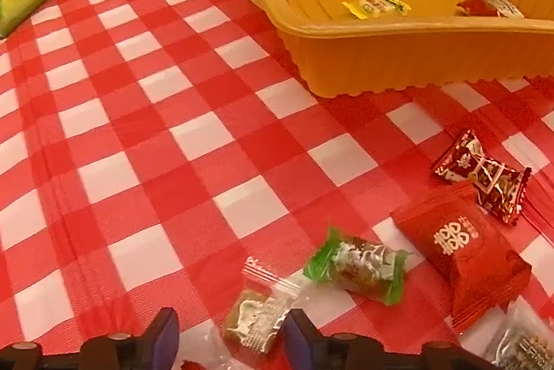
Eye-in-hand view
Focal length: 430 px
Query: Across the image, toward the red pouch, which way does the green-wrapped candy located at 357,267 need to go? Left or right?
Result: Right
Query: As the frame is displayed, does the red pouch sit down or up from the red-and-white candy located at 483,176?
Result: Down
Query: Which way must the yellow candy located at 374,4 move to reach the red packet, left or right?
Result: Right
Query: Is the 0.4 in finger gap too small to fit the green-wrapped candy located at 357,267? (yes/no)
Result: Yes
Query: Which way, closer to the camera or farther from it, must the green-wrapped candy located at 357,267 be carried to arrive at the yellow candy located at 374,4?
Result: Farther
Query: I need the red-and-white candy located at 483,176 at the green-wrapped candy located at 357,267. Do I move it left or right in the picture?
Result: Left
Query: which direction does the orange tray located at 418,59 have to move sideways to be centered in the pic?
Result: Left
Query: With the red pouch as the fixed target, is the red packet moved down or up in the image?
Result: Down
